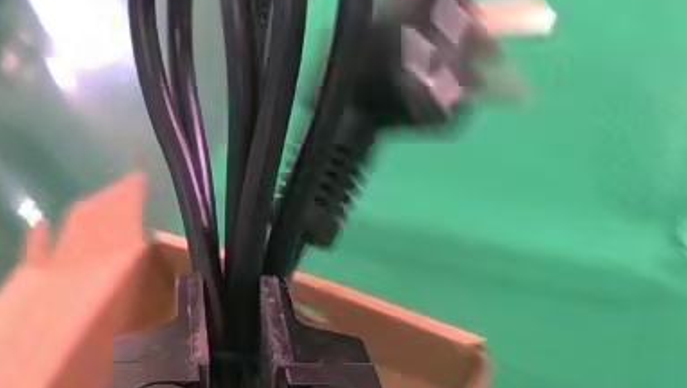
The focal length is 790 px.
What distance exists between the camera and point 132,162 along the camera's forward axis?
162.8 cm

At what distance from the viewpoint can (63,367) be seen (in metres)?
0.362

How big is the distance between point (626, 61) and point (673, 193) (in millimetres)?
91

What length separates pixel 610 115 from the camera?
45.4cm

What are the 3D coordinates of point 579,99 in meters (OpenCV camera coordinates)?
(0.124, -0.049, 0.465)

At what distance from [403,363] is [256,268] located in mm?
217

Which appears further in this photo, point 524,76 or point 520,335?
point 524,76

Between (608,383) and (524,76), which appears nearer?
(608,383)

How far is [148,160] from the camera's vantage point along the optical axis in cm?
162.6

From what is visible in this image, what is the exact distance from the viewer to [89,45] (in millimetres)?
1916

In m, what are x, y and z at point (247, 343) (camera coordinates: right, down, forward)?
(-0.020, 0.031, 0.160)

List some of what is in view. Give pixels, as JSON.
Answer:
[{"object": "looped power cord", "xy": [225, 72]}, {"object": "box", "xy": [18, 343]}]

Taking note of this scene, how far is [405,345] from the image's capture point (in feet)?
1.148

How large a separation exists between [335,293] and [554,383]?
0.351 feet

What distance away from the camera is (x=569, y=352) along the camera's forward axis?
37.6cm

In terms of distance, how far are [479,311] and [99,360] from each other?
190 millimetres

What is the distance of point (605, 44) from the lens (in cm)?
48.5
